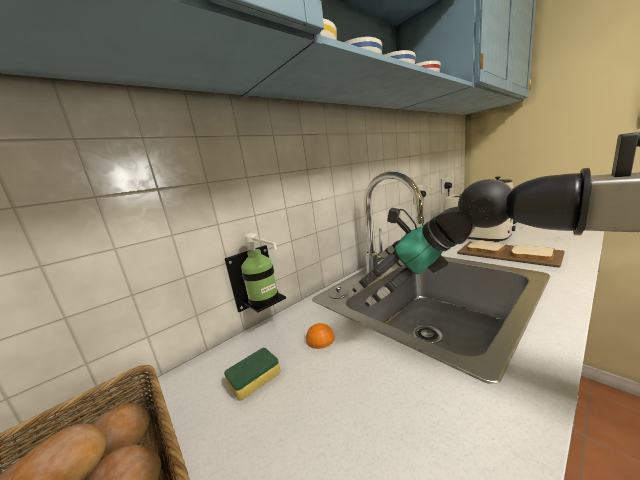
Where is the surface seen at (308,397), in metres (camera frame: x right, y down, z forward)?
(-0.021, 0.287, 0.452)

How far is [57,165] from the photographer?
0.42m

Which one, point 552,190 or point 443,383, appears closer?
point 552,190

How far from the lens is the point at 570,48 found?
3.651 feet

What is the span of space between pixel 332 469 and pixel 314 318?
36.9 centimetres

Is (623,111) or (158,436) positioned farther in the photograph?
(623,111)

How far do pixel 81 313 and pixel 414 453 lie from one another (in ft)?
1.98

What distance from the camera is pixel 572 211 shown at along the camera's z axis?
0.965 ft

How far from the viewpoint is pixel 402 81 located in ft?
2.19

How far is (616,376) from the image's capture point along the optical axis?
4.230 ft

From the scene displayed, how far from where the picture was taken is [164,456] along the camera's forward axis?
380 millimetres

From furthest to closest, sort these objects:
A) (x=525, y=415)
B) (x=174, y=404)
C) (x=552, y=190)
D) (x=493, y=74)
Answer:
(x=493, y=74), (x=174, y=404), (x=525, y=415), (x=552, y=190)

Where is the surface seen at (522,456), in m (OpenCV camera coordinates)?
(0.264, 0.282, 0.324)

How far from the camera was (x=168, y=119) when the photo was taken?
513 mm

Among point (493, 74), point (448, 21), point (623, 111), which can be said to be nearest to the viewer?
point (448, 21)

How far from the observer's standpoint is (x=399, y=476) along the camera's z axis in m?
0.32

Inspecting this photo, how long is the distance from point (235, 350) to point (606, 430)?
1.70 metres

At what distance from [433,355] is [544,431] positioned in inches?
7.07

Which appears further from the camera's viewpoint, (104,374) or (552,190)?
(104,374)

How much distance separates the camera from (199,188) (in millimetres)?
566

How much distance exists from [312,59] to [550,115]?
1396mm

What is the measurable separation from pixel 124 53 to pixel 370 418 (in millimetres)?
667

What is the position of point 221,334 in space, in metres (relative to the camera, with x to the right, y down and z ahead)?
(-0.254, 0.244, 0.640)
